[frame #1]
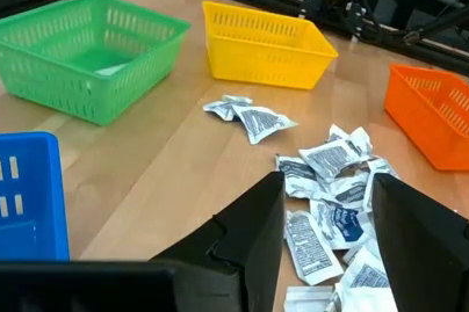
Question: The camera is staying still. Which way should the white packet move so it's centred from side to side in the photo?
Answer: Left

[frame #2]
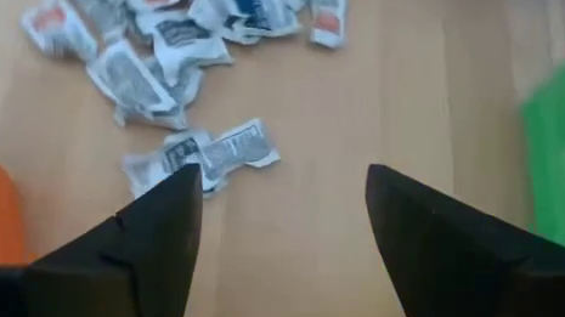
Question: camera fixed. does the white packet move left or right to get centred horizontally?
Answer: Right

